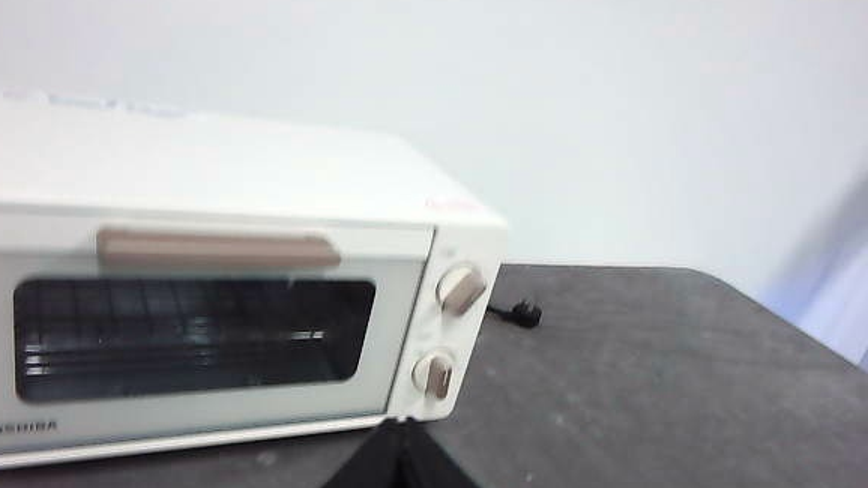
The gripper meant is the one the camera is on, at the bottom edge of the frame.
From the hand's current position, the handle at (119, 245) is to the left.
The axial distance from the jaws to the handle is 24 cm.
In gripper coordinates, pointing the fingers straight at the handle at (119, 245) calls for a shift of 15 cm left and 3 cm down.
